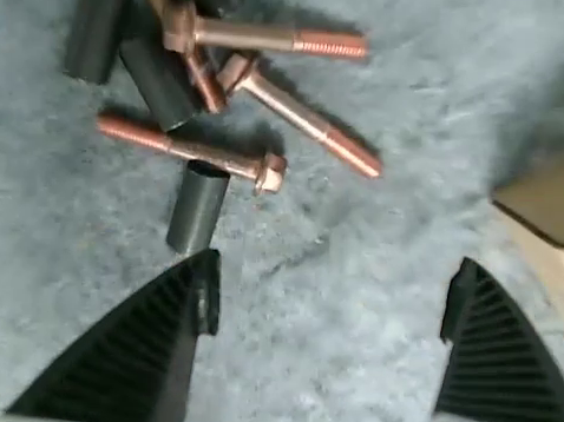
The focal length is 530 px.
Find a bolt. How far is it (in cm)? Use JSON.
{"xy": [242, 74], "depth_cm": 19.4}
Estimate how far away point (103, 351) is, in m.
0.09
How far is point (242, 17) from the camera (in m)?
0.20
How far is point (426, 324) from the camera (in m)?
0.23
